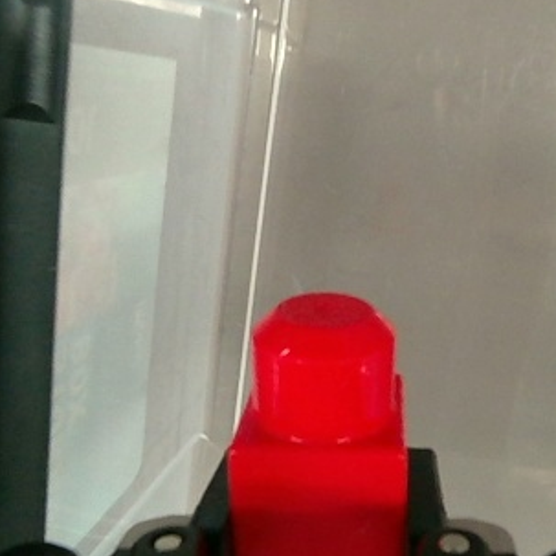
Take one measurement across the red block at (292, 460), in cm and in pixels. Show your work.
Physical size ≈ 3.1 cm
Opposite edges: (228, 460), (408, 460)
Apparent size = 408 - 228 = 180 px
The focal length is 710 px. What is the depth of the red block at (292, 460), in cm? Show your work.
Depth = focal length * physical size / apparent size = 710 * 3.1 / 180 = 12.2 cm
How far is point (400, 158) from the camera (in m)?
0.299
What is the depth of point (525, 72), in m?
0.288
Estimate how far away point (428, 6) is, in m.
0.285
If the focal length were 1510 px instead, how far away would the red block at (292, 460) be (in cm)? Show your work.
Depth = focal length * physical size / apparent size = 1510 * 3.1 / 180 = 26.0 cm
